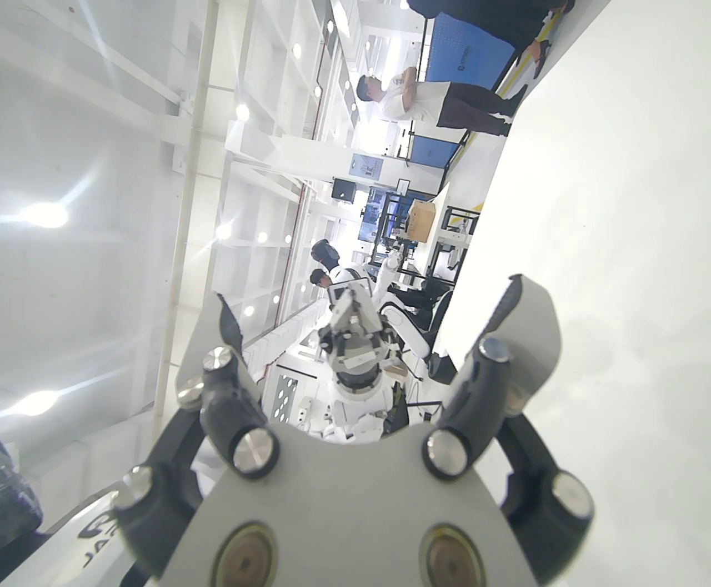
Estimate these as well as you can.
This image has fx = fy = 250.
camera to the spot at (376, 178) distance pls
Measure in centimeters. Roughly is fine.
372 centimeters
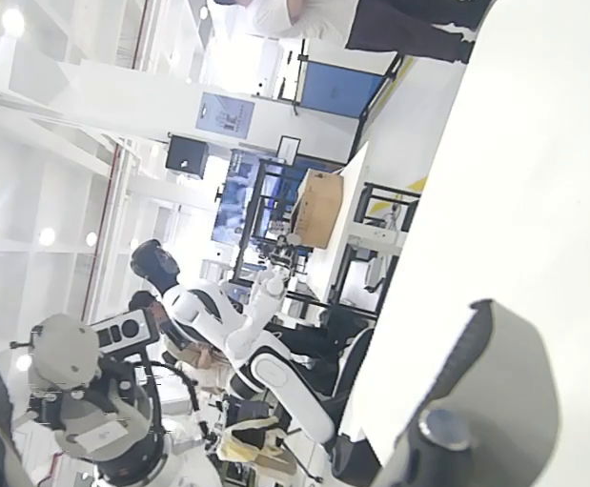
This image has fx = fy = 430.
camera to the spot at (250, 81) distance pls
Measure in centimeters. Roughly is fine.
527 centimeters
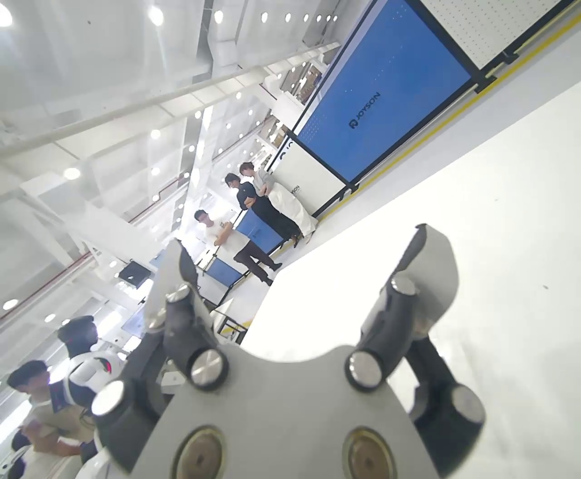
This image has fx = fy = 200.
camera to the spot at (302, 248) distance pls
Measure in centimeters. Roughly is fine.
304 centimeters
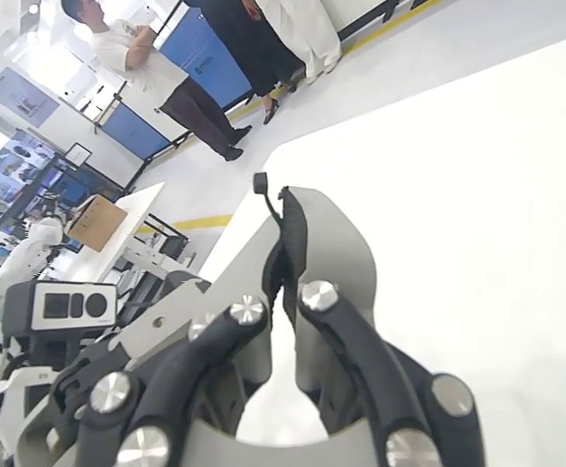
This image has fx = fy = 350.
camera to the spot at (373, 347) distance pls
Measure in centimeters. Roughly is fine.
7 centimeters
